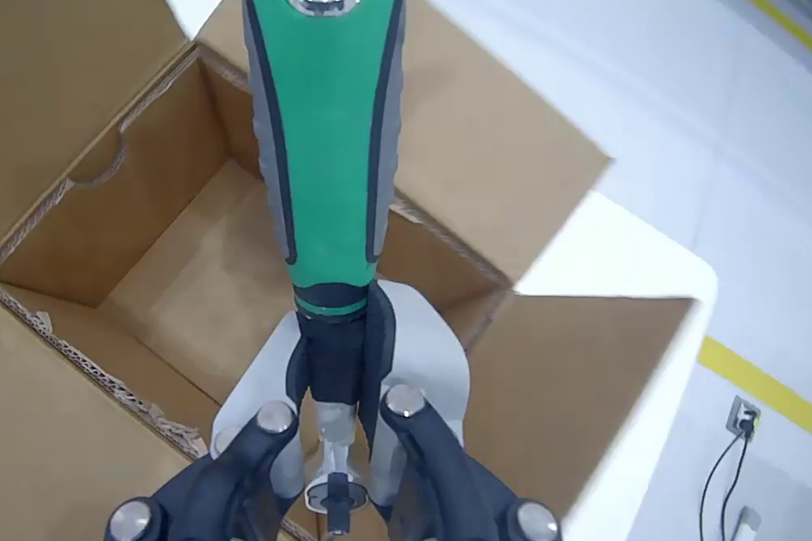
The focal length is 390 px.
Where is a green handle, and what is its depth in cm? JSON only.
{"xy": [325, 72], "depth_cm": 6.3}
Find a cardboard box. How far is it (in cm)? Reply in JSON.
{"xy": [41, 131], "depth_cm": 24.7}
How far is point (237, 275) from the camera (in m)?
0.422
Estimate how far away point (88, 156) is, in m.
0.275
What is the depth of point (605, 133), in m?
1.280
